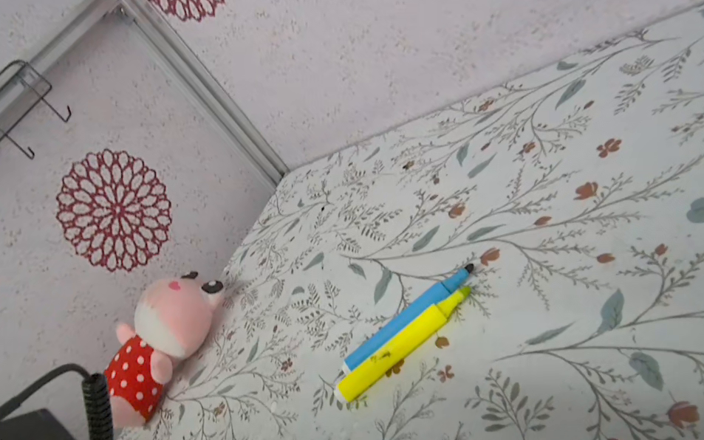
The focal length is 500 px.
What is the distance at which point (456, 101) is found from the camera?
25.61 inches

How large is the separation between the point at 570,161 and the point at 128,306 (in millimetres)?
586

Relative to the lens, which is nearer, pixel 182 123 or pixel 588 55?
pixel 588 55

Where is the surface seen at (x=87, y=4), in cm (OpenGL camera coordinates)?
(-37.8, 28.6, -67.8)

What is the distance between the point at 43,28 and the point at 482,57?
0.577 m

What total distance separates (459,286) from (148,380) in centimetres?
37.1

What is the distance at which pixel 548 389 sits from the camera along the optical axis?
0.951 feet

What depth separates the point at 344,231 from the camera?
563 millimetres

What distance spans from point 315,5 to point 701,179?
1.501ft

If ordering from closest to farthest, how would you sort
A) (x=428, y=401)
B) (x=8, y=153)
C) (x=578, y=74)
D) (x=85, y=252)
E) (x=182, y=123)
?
(x=428, y=401)
(x=578, y=74)
(x=8, y=153)
(x=85, y=252)
(x=182, y=123)

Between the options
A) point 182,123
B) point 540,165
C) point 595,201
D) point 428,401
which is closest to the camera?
point 428,401

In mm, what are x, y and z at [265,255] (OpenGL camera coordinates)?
(-121, -46, -657)

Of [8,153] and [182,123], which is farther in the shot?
[182,123]

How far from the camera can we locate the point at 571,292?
327mm

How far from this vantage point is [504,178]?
1.469 ft

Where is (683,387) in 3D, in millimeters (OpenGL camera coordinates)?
(151, -75, -253)

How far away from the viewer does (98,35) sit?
713 millimetres

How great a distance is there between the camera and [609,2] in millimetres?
518

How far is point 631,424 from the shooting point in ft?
0.829

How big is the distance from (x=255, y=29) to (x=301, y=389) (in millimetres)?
487

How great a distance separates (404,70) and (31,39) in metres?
0.503

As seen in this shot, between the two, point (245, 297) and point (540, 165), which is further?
point (245, 297)

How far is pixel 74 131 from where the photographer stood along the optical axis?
66.7cm
